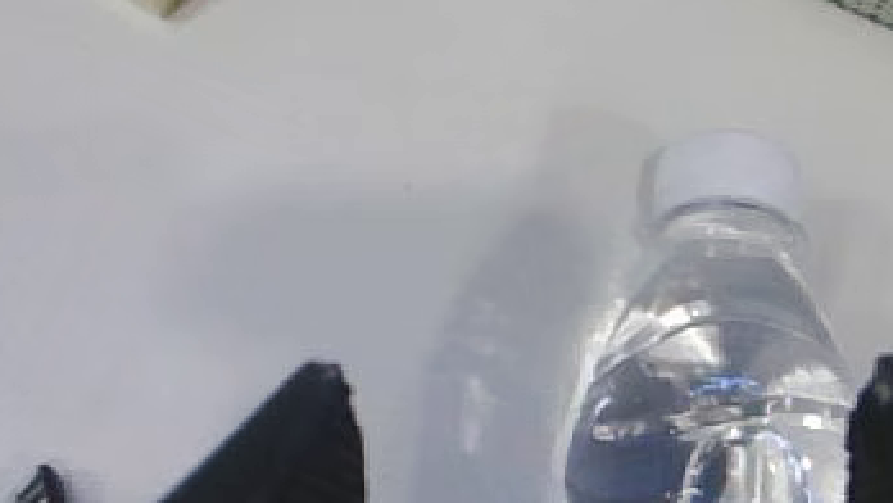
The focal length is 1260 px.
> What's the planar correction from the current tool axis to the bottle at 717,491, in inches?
The in-plane displacement from the gripper axis to the bottle at 717,491 amounts to 0.8 in right and 2.8 in down.
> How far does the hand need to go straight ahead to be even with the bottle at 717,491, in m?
That'd be 0.069 m.
